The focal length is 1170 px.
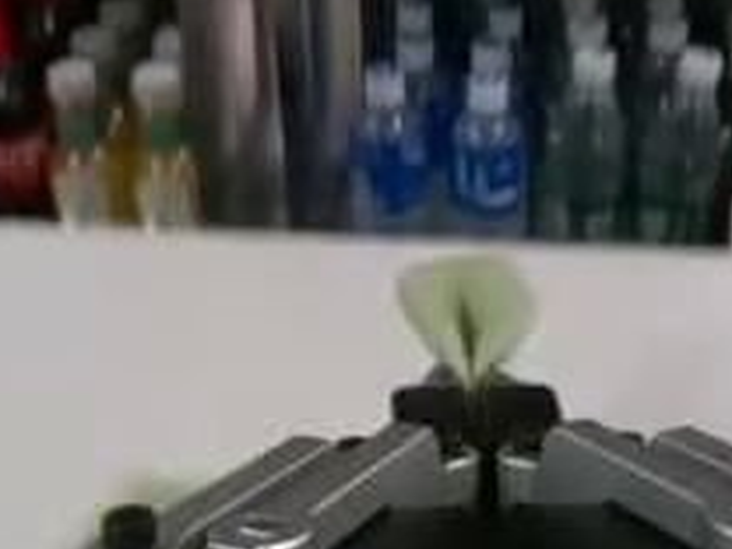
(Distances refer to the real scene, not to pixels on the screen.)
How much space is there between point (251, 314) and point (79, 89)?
0.661m

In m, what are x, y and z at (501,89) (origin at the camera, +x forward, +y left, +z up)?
(0.907, -0.108, 0.146)

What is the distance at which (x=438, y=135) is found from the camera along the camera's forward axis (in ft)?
3.075

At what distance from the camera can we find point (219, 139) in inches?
32.12

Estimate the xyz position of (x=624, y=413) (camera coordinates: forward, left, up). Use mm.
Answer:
(294, -65, -34)

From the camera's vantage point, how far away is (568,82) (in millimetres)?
888

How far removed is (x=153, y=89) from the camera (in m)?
0.932

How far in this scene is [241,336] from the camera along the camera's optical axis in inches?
12.67

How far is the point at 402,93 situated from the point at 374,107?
0.027 m

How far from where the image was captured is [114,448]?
0.292m

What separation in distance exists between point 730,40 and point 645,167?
144 millimetres

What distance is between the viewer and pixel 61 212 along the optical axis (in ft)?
3.287

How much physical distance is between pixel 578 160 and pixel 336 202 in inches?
8.35

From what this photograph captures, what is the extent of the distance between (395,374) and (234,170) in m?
0.544

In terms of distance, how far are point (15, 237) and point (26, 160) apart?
642 millimetres

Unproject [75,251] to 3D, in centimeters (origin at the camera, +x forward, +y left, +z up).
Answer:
(35.6, 8.6, 0.8)

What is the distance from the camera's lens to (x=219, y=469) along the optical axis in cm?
28.7

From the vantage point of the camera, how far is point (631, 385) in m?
0.301
